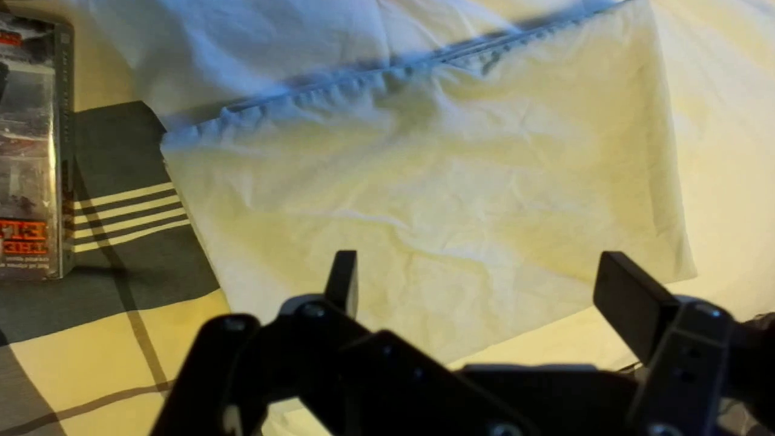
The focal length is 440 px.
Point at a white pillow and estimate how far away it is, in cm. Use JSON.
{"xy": [472, 164], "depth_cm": 32.3}
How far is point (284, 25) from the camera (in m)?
0.282
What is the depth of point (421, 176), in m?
0.311
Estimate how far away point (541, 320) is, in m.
0.386
